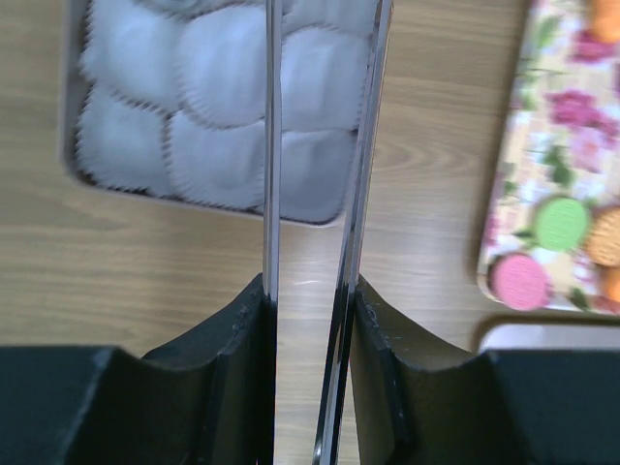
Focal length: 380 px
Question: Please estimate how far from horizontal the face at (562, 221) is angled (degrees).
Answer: 1

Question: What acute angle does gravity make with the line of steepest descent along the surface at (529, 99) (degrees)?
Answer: 90

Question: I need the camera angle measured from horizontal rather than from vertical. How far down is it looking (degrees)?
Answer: 78

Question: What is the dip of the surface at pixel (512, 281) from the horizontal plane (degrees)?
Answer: 21

